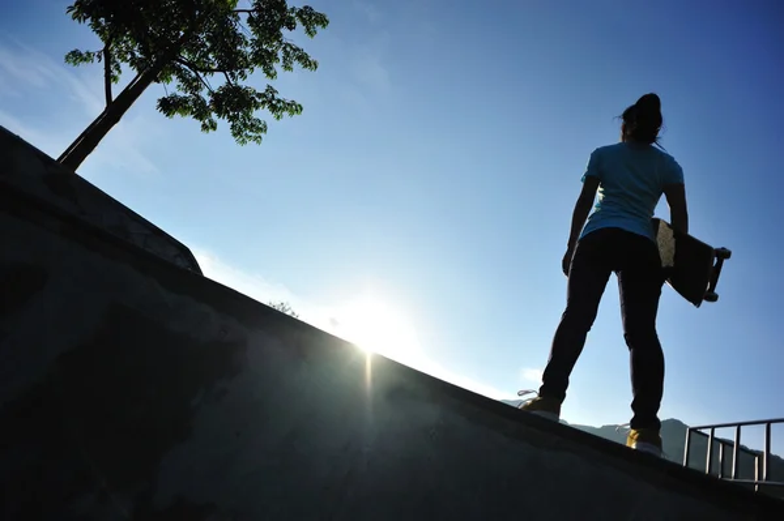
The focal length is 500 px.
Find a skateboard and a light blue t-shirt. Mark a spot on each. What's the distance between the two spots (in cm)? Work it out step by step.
Skateboard: pixel (689, 263), depth: about 236.8 cm
Light blue t-shirt: pixel (629, 186), depth: about 240.5 cm
Difference across the image: about 45.3 cm
Depth difference = 240.5 - 236.8 = 3.7 cm
Distance = sqrt(difference across the image^2 + depth difference^2) = sqrt(45.3^2 + 3.7^2) = 45.5 cm
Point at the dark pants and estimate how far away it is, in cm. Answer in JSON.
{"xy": [634, 315], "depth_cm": 217.1}
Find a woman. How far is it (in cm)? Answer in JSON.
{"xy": [620, 256], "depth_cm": 226.7}
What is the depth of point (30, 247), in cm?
136.5
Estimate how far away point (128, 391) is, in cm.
134.3
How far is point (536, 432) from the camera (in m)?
1.52
